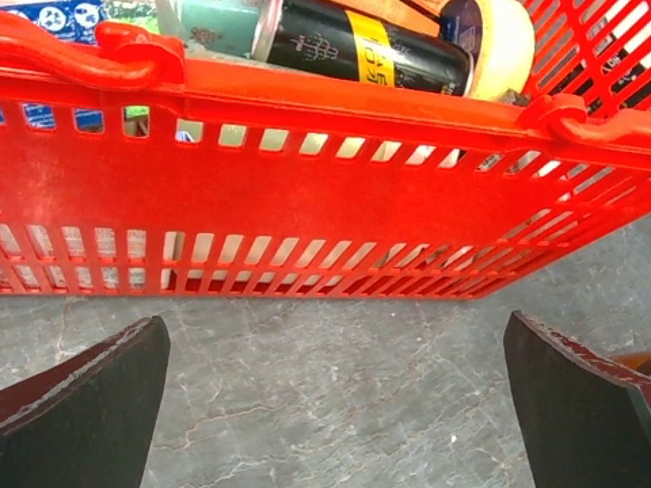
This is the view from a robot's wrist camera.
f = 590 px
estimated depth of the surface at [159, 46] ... 6.3 in
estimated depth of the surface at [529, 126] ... 8.2 in
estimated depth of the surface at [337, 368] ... 15.6 in
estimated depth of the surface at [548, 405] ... 4.6 in
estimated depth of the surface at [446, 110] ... 7.9 in
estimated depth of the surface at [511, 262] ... 14.8 in
